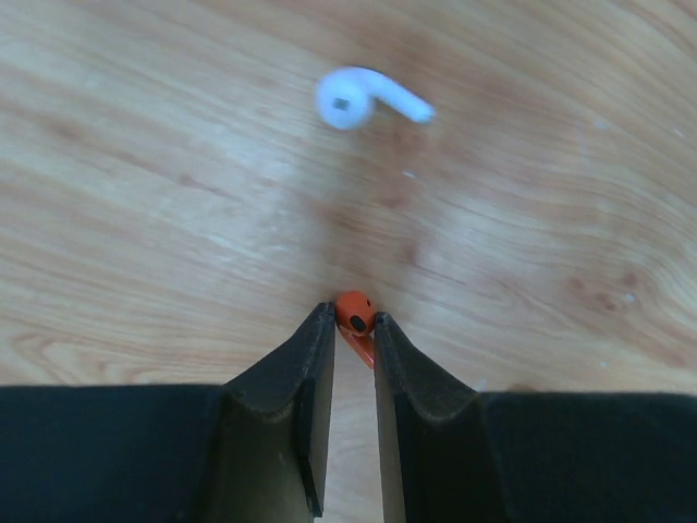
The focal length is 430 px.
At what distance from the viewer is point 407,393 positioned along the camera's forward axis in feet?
0.247

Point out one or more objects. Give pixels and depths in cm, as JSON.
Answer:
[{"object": "white earbud", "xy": [365, 98], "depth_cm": 11.8}]

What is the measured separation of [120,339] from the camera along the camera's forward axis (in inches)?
6.12

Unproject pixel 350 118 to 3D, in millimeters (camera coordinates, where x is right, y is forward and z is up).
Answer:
(-1, 120, 41)

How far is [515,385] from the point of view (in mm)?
164

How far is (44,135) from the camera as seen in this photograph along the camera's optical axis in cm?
12.9

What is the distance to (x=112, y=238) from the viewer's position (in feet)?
0.463

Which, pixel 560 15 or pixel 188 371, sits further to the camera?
pixel 188 371

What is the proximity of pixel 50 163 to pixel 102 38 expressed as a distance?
0.139 ft

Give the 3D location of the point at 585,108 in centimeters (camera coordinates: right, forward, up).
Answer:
(7.0, 12.7, 4.7)

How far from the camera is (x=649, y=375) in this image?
0.163 meters

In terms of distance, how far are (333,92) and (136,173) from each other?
68 millimetres

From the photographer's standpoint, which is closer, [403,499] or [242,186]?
[403,499]

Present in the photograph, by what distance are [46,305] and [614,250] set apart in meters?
0.200

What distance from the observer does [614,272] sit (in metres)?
0.147

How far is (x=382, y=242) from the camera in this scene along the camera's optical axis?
142 mm

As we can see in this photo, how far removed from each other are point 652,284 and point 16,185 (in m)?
0.217

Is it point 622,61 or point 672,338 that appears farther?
point 672,338
